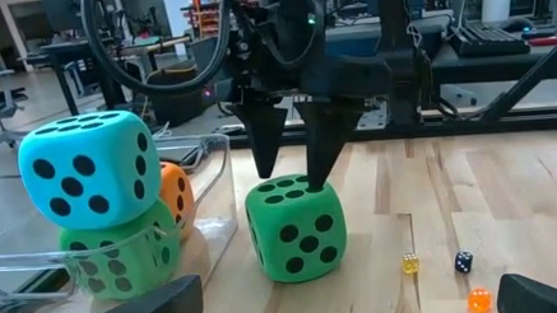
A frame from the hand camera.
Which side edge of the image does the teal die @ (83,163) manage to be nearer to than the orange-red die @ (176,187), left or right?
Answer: left
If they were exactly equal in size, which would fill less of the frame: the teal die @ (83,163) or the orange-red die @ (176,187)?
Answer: the orange-red die
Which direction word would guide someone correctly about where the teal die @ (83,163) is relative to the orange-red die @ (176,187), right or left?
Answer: left
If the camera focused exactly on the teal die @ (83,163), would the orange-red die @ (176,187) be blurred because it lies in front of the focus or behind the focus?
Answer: behind the focus
